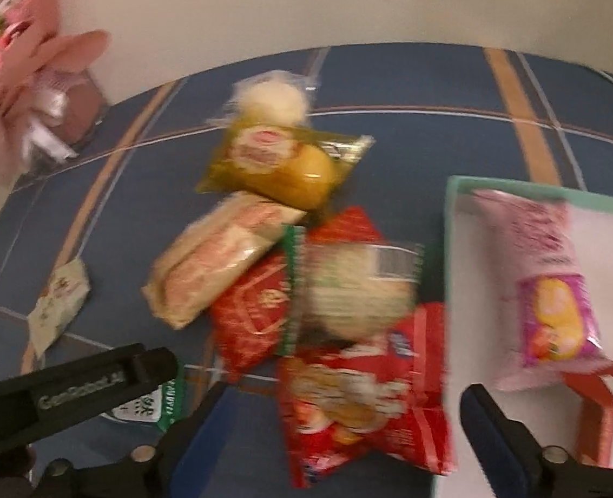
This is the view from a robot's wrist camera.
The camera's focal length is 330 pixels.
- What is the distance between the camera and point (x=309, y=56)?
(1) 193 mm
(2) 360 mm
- (2)
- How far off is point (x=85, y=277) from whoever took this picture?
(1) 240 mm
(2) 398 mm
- (1)
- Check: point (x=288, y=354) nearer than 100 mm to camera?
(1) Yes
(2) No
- (2)
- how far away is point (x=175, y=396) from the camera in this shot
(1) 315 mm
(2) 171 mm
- (2)
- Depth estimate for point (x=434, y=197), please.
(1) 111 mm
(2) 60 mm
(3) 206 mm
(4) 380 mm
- (3)
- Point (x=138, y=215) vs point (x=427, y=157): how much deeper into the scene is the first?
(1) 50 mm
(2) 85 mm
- (1)
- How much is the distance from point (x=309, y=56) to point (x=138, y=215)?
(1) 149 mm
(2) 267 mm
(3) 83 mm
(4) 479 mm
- (2)
